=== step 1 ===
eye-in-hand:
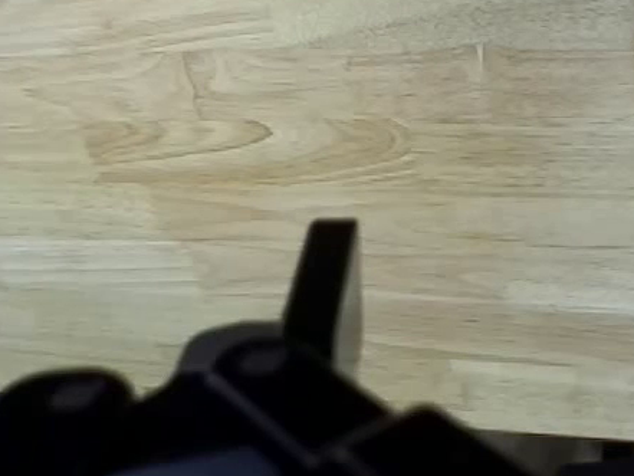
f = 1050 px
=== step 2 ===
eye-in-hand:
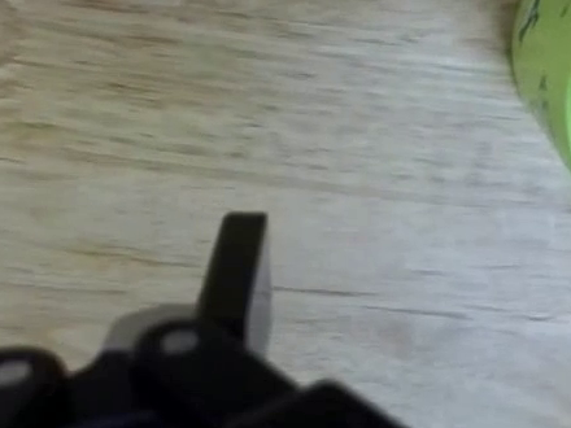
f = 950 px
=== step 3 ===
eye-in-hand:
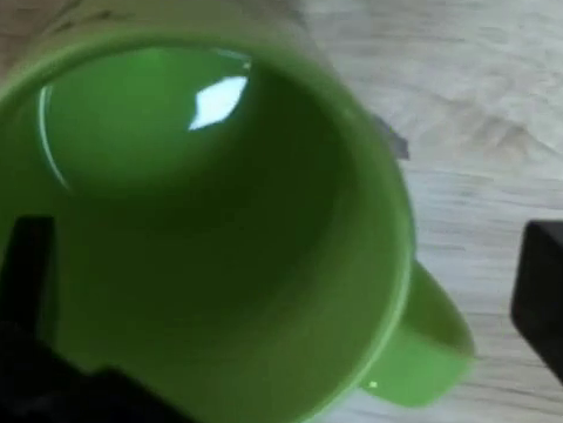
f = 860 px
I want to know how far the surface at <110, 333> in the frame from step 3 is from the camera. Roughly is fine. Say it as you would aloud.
Nineteen centimetres
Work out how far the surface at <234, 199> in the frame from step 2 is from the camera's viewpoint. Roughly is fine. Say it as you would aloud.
Thirty-four centimetres
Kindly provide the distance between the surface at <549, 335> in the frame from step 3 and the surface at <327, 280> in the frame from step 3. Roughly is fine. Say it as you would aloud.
Four centimetres
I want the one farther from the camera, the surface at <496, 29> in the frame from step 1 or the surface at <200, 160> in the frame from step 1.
The surface at <200, 160> in the frame from step 1
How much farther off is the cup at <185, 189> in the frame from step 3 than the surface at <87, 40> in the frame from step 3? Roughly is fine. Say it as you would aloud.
Eleven centimetres
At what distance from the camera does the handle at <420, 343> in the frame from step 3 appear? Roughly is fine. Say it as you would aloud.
Nineteen centimetres
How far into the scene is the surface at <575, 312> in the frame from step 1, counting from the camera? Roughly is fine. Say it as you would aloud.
Seventy centimetres
